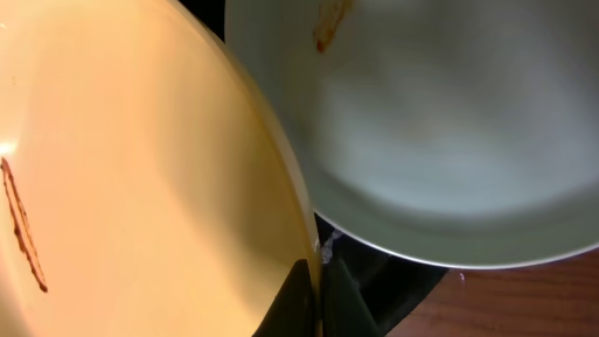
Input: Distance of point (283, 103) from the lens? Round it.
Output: Around 17 cm
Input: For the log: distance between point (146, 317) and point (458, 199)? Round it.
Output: Around 13 cm
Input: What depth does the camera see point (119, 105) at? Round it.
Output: Around 12 cm
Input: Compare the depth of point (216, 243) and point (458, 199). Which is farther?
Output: Point (458, 199)
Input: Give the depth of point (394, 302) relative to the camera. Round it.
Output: Around 17 cm
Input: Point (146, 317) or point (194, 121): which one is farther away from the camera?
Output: Point (146, 317)
